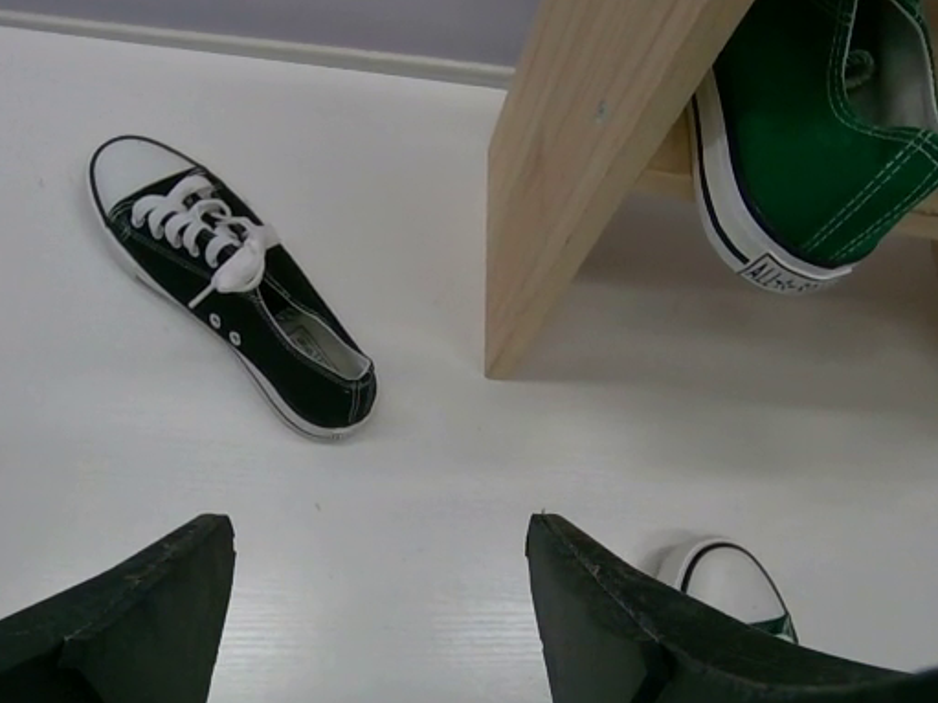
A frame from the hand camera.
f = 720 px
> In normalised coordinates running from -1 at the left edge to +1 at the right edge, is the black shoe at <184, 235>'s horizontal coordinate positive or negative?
negative
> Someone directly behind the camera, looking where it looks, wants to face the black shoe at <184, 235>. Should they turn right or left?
left
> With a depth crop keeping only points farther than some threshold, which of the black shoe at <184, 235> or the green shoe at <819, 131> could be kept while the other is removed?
the black shoe
